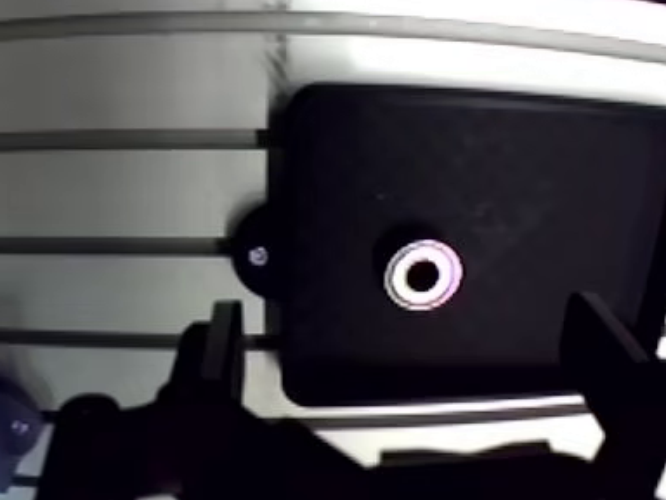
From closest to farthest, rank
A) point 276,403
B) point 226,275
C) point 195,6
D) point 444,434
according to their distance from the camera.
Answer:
1. point 195,6
2. point 226,275
3. point 276,403
4. point 444,434

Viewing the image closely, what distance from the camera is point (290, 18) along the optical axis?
26.6cm

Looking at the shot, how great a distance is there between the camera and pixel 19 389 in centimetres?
31.6

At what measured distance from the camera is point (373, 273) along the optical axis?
30.5 cm

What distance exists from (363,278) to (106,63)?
0.488 feet

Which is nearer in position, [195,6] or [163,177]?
[195,6]

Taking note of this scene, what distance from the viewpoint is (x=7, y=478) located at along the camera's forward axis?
12.52 inches

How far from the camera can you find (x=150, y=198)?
0.28m

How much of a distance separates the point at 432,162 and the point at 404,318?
0.253 ft

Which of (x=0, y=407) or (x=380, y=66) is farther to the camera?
(x=0, y=407)

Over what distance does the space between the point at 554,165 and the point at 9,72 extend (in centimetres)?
24.7

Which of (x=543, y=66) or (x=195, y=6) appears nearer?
(x=195, y=6)

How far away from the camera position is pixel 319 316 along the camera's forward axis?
31.1cm

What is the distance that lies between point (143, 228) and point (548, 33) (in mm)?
203

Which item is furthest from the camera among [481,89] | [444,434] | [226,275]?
[444,434]

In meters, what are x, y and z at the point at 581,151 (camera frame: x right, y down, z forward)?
(0.116, -0.045, 0.293)

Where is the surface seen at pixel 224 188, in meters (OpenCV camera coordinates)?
(-0.047, -0.027, 0.286)

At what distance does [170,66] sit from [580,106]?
17.6cm

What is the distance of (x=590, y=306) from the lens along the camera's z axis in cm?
15.8

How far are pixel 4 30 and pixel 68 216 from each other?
0.292 feet

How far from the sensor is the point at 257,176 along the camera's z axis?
0.937ft

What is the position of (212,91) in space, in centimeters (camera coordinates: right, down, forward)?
(-5.0, -6.6, 26.9)

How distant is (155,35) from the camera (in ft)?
0.84
